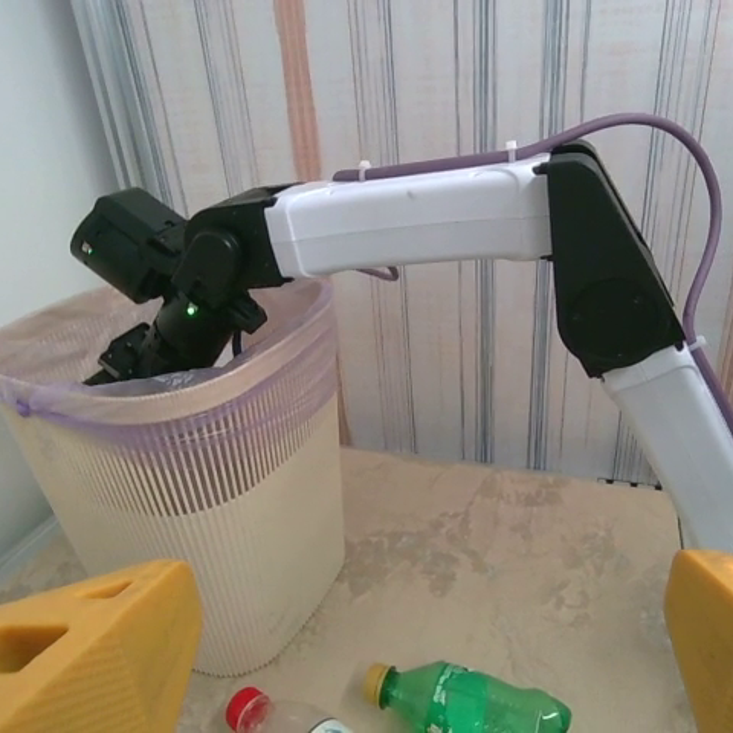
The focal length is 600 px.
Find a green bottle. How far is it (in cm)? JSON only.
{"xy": [468, 701], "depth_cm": 44.0}
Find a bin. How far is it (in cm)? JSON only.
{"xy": [168, 504], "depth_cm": 42.1}
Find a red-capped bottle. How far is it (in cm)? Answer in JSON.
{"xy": [251, 710], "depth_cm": 46.2}
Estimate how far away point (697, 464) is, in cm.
39.4
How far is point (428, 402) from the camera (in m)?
0.850
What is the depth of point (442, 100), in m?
0.668
